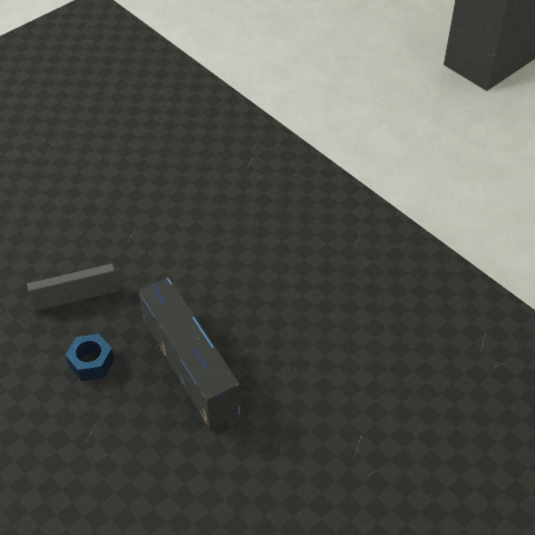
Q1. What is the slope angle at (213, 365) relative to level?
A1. 0 deg

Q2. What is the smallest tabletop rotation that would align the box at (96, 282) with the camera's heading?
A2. 73 deg

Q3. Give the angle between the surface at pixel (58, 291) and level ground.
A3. 90 deg

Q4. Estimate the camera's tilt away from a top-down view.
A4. 40 deg

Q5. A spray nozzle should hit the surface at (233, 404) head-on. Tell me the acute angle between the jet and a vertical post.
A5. 90 deg

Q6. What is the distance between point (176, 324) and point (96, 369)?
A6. 0.089 m

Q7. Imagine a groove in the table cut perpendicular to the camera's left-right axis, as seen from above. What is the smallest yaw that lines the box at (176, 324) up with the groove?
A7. 30 deg

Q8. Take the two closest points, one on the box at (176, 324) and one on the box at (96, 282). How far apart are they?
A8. 0.048 m

